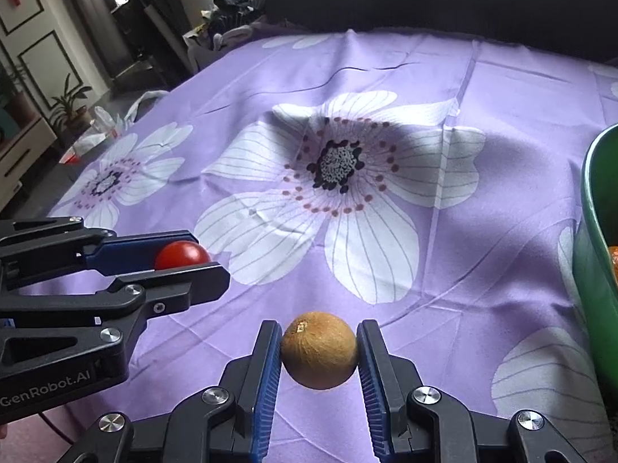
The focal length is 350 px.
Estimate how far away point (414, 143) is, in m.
0.25
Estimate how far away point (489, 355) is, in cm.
15.3
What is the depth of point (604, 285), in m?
0.11
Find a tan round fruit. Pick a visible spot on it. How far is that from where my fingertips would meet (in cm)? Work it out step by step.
Where the fingertips would meet: pixel (322, 336), depth ≈ 12.9 cm
Tan round fruit: pixel (319, 351), depth ≈ 10.6 cm
Ahead = object depth - fingertip depth = 10.6 - 12.9 = -2.3 cm
Right of the fingertips ≈ -0.1 cm
Down from the fingertips ≈ -0.2 cm
Distance = sqrt(ahead^2 + right^2 + down^2) = sqrt((-2.3)^2 + (-0.1)^2 + (-0.2)^2) = 2.3 cm
